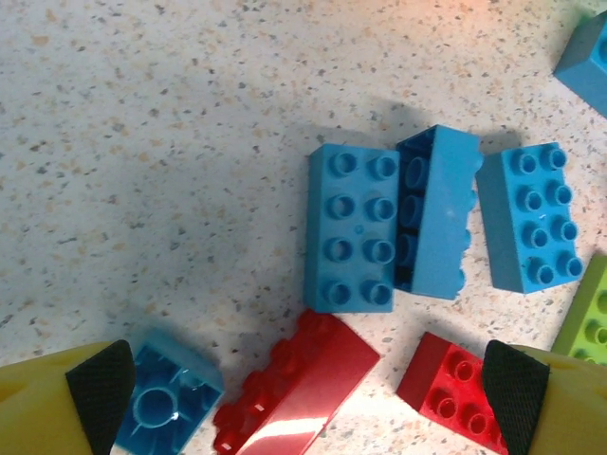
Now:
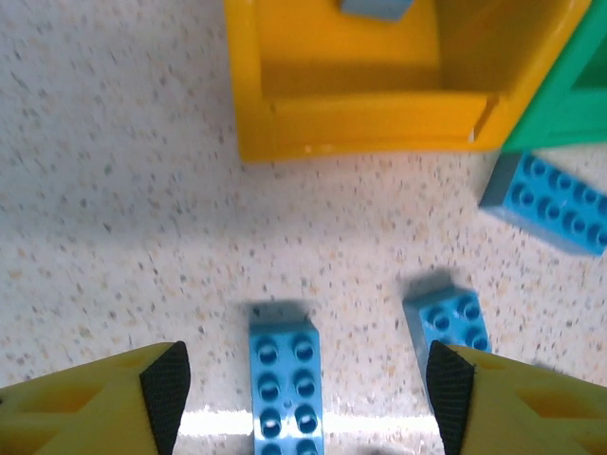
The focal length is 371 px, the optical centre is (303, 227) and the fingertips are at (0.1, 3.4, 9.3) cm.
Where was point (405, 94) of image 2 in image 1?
out of view
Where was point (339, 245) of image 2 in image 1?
[413, 83]
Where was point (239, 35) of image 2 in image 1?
out of view
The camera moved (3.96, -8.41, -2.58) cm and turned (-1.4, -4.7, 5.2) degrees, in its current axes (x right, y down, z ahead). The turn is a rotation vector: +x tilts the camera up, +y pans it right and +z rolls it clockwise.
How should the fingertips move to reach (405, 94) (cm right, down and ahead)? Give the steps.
Same point in image 1: out of view, so can't triangulate
Depth ≈ 14.8 cm
Right of the camera = (x − centre x) × depth / focal length = (405 − 303) × 14.8 / 371 = 4.1 cm
Down from the camera = (y − centre y) × depth / focal length = (94 − 227) × 14.8 / 371 = -5.3 cm
From the fingertips = (right, down, depth) − fingertips = (4.1, -5.3, 14.8) − (0.1, 3.4, 9.3) = (4.0, -8.7, 5.5) cm
Between the fingers? no
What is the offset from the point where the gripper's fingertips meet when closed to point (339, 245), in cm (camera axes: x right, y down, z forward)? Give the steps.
Same point in image 1: (413, 83)
Lens distortion: small
Without the rotation = (413, 83) rotated by (1.4, 4.7, -5.2) degrees = (434, 57)
Parallax in y = 57 − 245 = -188 px
Pixels from centre = 57 − 227 = -170 px
Depth = (focal length × move down − pixels from centre × move ahead) / parallax = (371 × (-8.41) − (-170) × (-2.58)) / (-188) = (-3120.11 − 438.6) / (-188) = -3558.71 / (-188) = 18.9 cm
Right of the camera = (x − centre x) × depth / focal length = (339 − 303) × 18.9 / 371 = 1.8 cm
Down from the camera = (y − centre y) × depth / focal length = (245 − 227) × 18.9 / 371 = 0.9 cm
From the fingertips = (right, down, depth) − fingertips = (1.8, 0.9, 18.9) − (0.1, 3.4, 9.3) = (1.7, -2.5, 9.6) cm
Between the fingers? no
